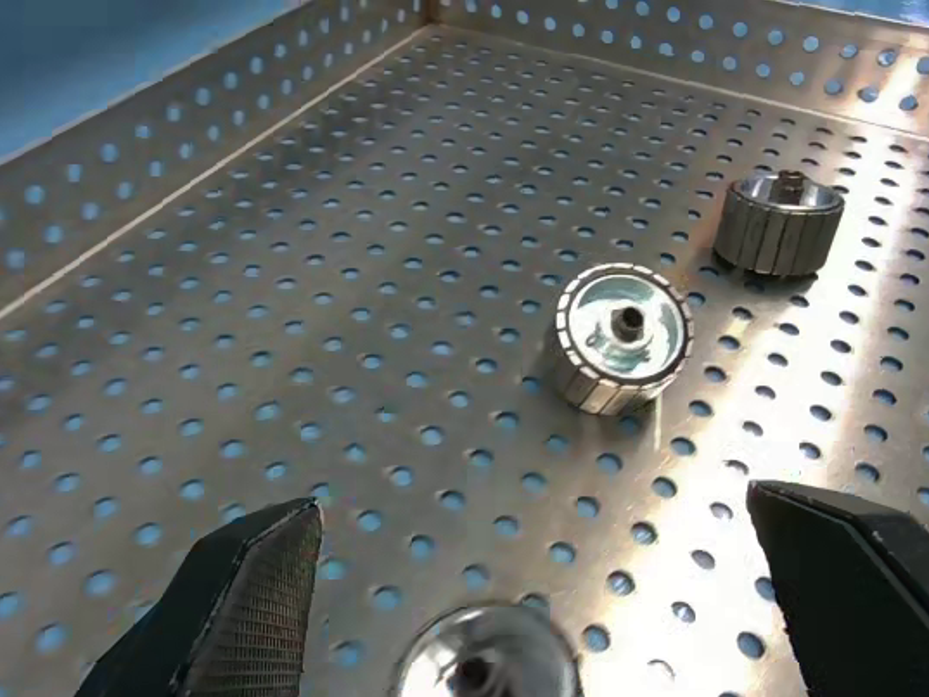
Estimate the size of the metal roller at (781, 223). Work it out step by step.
Actual span ≈ 3.9 cm
Endpoints: (725, 205), (831, 240)
Apparent span = √((831 − 725)² + (240 − 205)²) = 112 px
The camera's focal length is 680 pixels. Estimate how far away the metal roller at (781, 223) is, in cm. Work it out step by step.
Depth = focal length × actual span / apparent span = 680 × 3.9 / 112 = 23.7 cm
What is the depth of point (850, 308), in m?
0.243
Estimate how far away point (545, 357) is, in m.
0.229
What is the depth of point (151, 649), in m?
0.066
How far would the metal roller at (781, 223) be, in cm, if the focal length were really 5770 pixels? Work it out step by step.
Depth = focal length × actual span / apparent span = 5770 × 3.9 / 112 = 200.9 cm
